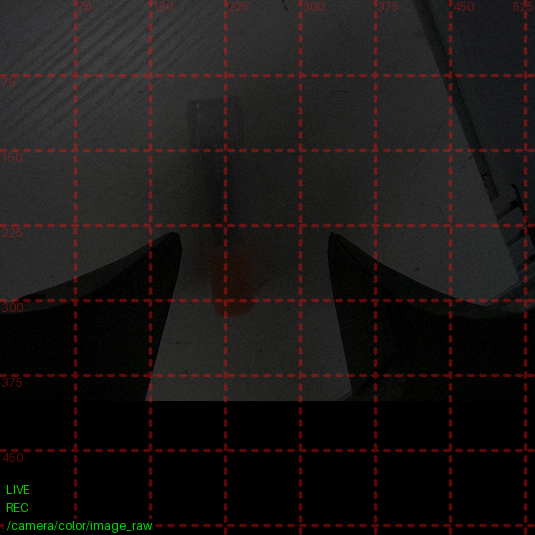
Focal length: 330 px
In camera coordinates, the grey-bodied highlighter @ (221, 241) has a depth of 7 inches.
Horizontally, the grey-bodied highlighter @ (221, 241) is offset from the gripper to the left.
